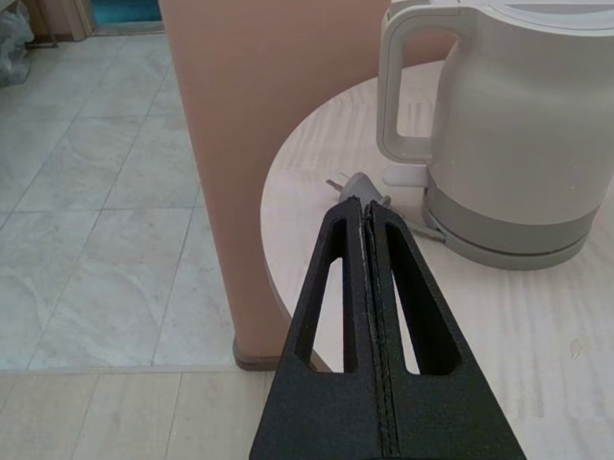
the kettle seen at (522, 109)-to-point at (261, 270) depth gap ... 68 centimeters.
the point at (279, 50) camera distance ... 71 centimeters.
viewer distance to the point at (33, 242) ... 157 centimeters.
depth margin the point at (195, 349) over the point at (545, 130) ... 93 centimeters.
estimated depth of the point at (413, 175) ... 48 centimeters.
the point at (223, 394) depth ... 117 centimeters.
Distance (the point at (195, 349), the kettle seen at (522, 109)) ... 108 centimeters.
